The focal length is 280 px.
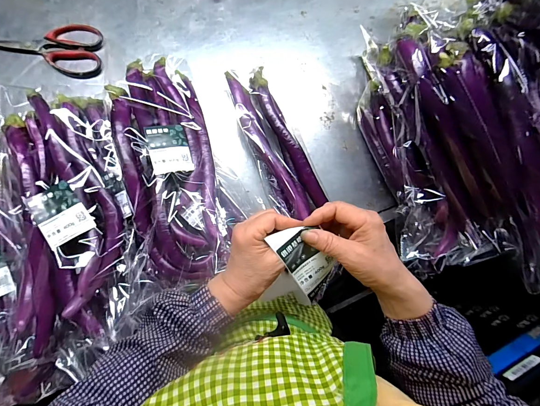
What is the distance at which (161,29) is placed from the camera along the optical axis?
0.537 metres

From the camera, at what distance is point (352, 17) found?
0.598 meters

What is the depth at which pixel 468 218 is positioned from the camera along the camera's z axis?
1.395 ft

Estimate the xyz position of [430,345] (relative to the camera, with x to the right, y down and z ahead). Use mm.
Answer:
(180, 159, 309)

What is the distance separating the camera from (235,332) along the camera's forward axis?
35.7 centimetres

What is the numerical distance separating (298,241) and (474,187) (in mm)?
288

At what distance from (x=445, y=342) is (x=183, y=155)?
0.421m

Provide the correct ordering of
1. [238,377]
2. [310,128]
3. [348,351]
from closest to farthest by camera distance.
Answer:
[238,377] < [348,351] < [310,128]

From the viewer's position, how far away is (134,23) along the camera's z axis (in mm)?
533

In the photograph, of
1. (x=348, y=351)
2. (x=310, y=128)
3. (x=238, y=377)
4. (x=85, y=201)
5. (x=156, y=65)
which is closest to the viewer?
(x=238, y=377)

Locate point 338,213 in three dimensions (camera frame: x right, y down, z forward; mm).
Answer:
(79, 12, 316)

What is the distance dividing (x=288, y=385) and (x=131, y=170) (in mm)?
365

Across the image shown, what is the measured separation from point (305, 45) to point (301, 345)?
56.1 cm

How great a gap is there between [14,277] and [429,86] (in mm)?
669

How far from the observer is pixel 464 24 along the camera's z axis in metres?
0.426

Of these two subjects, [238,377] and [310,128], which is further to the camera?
[310,128]

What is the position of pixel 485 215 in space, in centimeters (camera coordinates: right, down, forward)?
(32.4, 1.9, 41.2)

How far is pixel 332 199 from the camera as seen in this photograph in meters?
0.544

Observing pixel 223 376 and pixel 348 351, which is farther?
pixel 348 351

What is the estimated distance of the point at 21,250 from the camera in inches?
16.42

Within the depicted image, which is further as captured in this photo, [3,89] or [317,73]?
[317,73]

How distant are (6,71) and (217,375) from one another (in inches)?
24.81

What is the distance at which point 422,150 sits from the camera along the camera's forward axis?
0.436 meters
